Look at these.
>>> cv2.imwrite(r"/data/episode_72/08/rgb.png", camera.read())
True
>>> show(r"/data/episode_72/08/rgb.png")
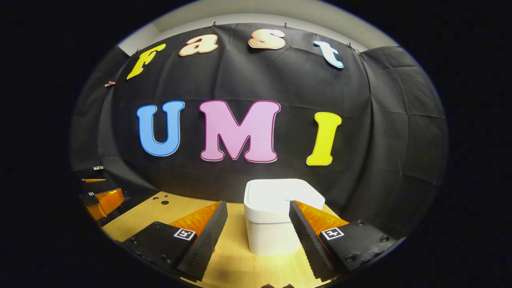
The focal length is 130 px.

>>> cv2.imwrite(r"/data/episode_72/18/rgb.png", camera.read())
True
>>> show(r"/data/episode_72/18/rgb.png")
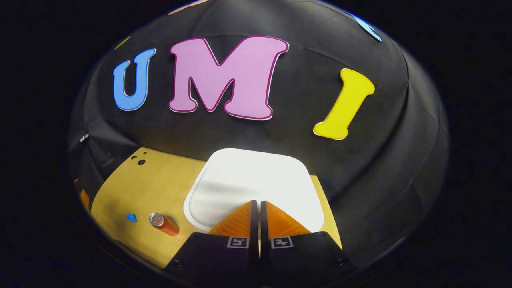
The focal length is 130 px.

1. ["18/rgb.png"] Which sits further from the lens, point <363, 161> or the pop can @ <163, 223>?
point <363, 161>
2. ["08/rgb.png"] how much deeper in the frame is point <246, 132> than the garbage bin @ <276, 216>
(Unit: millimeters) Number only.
298
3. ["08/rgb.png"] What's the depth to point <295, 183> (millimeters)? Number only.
435
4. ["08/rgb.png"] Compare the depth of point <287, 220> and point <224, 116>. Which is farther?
point <224, 116>
